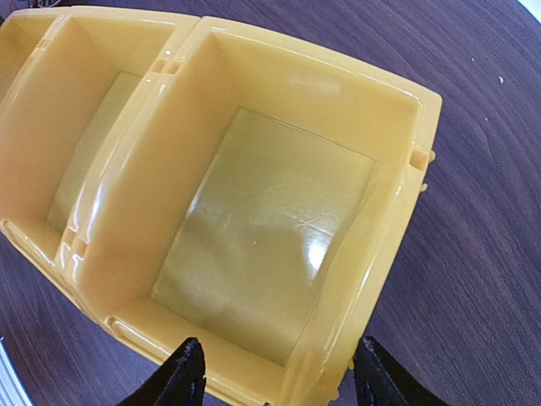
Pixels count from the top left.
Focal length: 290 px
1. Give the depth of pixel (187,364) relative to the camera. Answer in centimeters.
roughly 7.3 cm
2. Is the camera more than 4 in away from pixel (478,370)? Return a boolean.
true
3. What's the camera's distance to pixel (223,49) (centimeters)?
roughly 13.4 cm
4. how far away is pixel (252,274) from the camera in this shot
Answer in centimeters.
roughly 17.2 cm
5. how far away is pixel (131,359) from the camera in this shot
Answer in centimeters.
roughly 16.6 cm
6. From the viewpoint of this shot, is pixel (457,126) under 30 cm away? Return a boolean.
true
